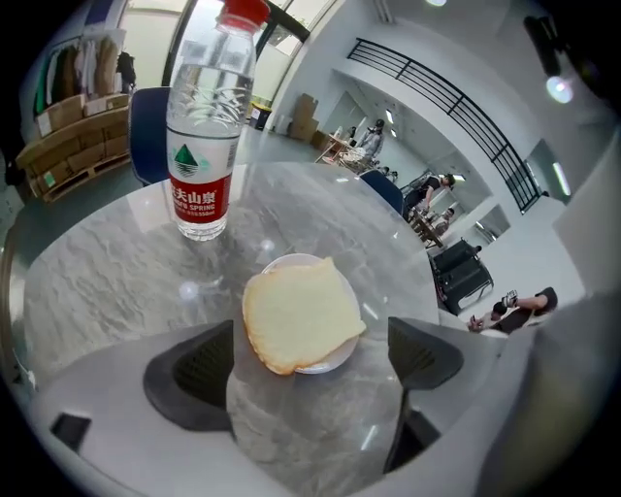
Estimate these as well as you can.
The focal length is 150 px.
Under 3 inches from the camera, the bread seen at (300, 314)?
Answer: no
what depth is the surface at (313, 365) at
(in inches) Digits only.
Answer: 5.7
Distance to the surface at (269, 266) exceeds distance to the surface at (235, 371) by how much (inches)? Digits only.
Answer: 3.3
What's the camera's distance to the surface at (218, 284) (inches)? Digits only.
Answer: 6.1
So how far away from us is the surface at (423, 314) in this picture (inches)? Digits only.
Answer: 11.9
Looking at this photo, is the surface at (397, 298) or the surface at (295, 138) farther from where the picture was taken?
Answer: surface at (295, 138)
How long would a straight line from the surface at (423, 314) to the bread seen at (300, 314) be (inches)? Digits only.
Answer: 13.3
